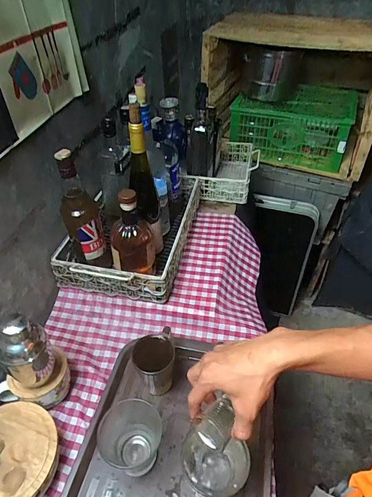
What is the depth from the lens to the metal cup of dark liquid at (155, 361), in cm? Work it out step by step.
Edge pixels: (163, 327), (163, 395)
Actual size parallel to the image plane ≈ 12.1 cm
Apparent size = 395 - 327 = 68 px
Focal length ≈ 340 px
Depth = focal length × actual size / apparent size = 340 × 12.1 / 68 = 60.5 cm
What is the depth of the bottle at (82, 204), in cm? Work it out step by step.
Edge pixels: (59, 149), (101, 267)
Actual size parallel to the image plane ≈ 25.8 cm
Apparent size = √((101 - 59)² + (267 - 149)²) = 125 px
Depth = focal length × actual size / apparent size = 340 × 25.8 / 125 = 70.2 cm
